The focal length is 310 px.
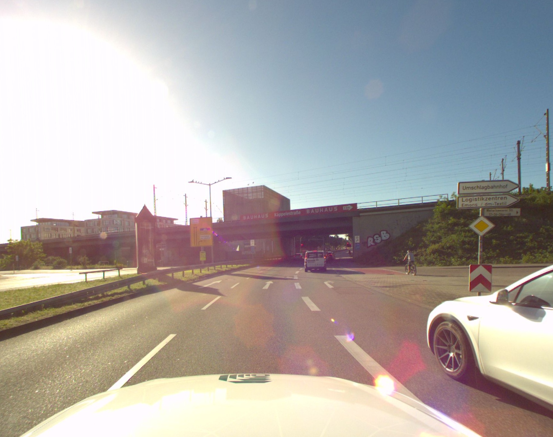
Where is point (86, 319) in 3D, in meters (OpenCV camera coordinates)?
(-4.85, 2.51, 7.18)

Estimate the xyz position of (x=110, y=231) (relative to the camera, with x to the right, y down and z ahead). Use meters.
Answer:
(-35.54, 2.60, 62.69)

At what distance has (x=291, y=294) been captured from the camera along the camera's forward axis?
509 inches

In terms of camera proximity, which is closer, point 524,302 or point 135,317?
point 524,302

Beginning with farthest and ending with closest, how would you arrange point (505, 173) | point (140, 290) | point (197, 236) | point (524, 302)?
1. point (505, 173)
2. point (197, 236)
3. point (140, 290)
4. point (524, 302)

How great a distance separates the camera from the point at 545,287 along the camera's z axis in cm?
311

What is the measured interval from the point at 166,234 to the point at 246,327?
5663 centimetres

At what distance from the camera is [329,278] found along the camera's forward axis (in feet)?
70.4

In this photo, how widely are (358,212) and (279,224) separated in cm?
1250

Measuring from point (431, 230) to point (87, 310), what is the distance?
34.3 metres

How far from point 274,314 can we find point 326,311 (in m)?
1.53

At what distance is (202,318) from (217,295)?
4.69 m

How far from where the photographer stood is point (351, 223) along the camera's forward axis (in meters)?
45.6

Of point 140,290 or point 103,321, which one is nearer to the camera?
point 103,321

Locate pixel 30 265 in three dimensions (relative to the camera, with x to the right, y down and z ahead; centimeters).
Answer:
(-5044, 914, 5752)

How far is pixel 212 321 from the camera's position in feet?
23.7

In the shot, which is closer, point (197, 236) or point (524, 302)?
point (524, 302)

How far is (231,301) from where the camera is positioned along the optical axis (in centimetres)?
1064

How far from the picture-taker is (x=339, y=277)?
22.5 m

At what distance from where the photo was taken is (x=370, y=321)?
24.7ft

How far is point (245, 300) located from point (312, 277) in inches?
492

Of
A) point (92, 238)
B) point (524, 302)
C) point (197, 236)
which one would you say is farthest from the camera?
point (92, 238)

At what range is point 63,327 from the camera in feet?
20.6
